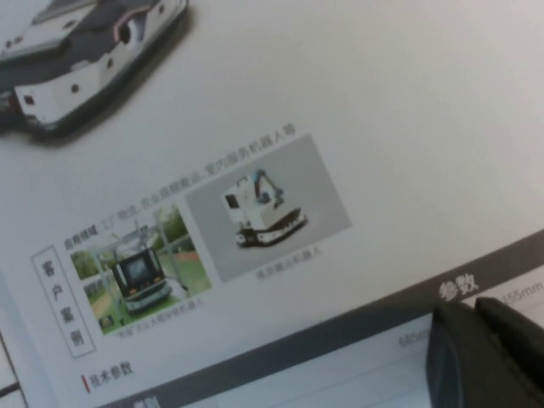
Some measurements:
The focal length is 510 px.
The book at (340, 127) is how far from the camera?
13.6 centimeters

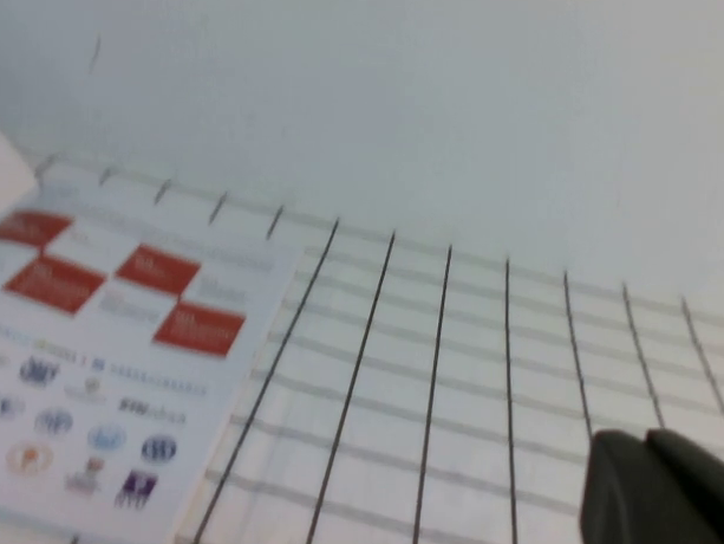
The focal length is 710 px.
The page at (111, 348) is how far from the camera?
40.6 centimeters

